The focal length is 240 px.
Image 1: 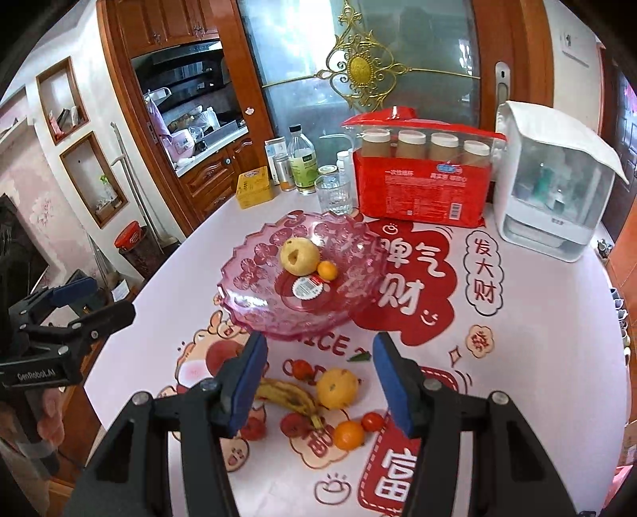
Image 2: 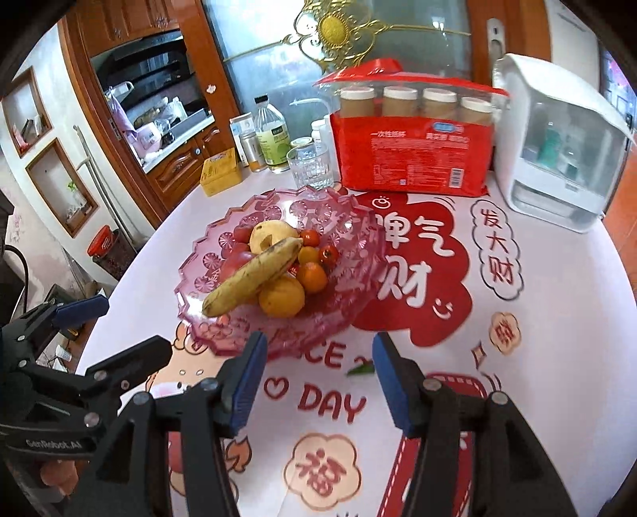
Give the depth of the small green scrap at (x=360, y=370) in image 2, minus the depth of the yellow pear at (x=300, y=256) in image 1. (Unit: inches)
-6.3 inches

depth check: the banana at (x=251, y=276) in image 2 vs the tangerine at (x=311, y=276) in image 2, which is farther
the tangerine

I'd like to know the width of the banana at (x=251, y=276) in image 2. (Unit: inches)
1.1 inches

